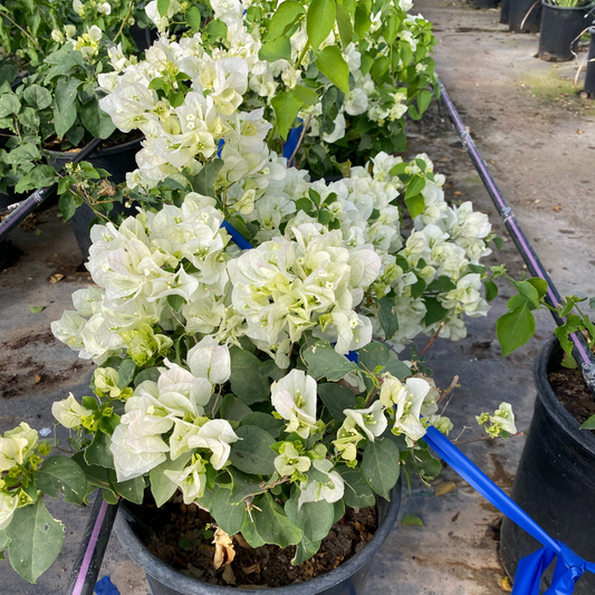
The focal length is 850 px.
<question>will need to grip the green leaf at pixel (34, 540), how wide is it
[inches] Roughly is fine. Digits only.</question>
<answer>2</answer>
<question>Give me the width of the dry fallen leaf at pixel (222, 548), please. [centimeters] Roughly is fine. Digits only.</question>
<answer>2</answer>
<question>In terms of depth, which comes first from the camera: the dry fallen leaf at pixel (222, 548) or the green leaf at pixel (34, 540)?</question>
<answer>green leaf</answer>
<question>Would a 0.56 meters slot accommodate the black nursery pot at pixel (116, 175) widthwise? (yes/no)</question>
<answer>yes</answer>
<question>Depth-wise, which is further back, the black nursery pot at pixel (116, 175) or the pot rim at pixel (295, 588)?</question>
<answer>black nursery pot</answer>
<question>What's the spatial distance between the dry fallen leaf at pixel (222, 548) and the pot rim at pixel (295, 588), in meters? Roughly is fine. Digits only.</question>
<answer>0.13</answer>
